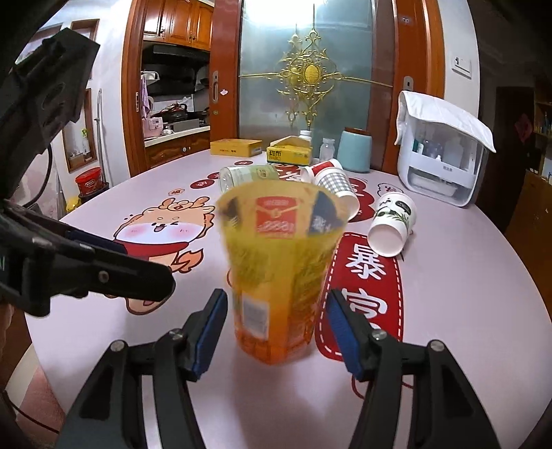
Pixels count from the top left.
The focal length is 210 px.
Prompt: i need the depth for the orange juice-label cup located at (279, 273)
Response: about 9.1 centimetres

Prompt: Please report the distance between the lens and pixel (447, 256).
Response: about 27.3 centimetres

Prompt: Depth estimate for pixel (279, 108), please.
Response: about 71.8 centimetres

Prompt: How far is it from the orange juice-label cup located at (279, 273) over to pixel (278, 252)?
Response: about 1.2 centimetres

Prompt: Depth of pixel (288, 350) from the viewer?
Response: about 13.4 centimetres

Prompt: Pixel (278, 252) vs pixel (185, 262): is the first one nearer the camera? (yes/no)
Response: yes

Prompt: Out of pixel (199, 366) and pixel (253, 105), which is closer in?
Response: pixel (199, 366)

